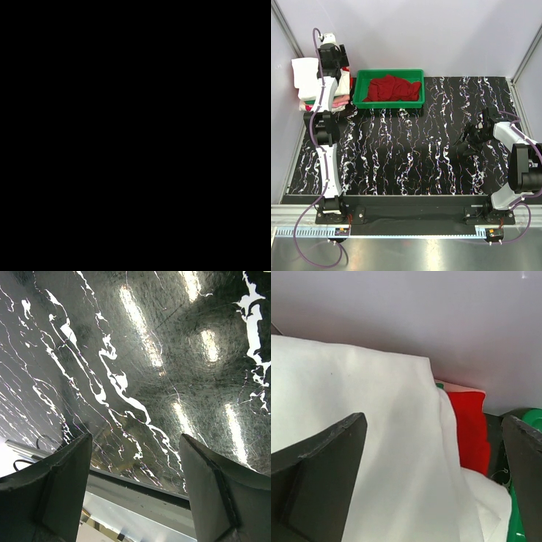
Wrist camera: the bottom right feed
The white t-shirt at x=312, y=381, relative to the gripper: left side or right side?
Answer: Confirmed: left.
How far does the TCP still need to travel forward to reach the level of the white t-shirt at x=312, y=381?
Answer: The white t-shirt at x=312, y=381 is 3.8 cm ahead.
